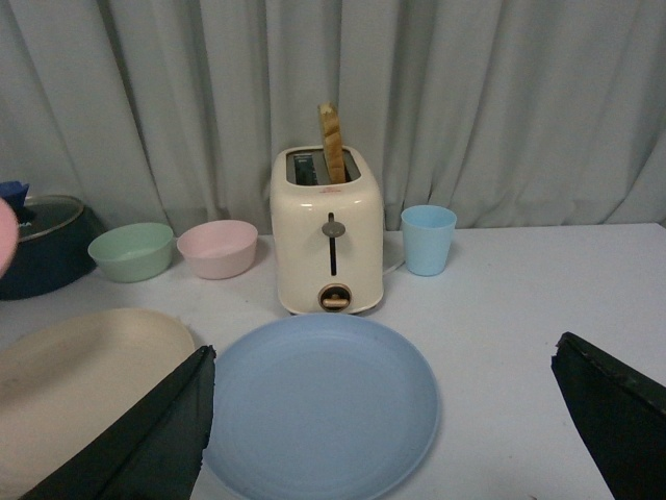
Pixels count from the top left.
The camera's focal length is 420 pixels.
> how far pixel (120, 374) from the toaster located at (328, 245)
Reply in plain English.
distance from pixel (120, 374) to the toaster located at (328, 245) is roughly 26.3 cm
> how far pixel (132, 244) from pixel (76, 40)
Reply in plain English.
distance from pixel (132, 244) to pixel (76, 40) is roughly 29.8 cm
> how far pixel (442, 32) from pixel (628, 158)
Reply in plain English.
distance from pixel (442, 32) to pixel (628, 158) is roughly 37.5 cm
> how far pixel (176, 436) from pixel (595, 223)
Reply in plain English.
distance from pixel (176, 436) to pixel (595, 223) is roughly 82.9 cm
> What distance separates the toaster located at (328, 245) from the camera? Reply in plain English.
The distance from the camera to the toaster located at (328, 245) is 45.6 cm.
> Which would the camera see as farther away: pixel (176, 436) or pixel (132, 244)? Reply in plain English.
Of pixel (176, 436) and pixel (132, 244), the one sitting further away is pixel (132, 244).
> ok so pixel (442, 32) and pixel (595, 223), which one is further away from the camera in this shot
Reply in plain English.
When pixel (442, 32) and pixel (595, 223) are compared by camera distance, the farther is pixel (595, 223).
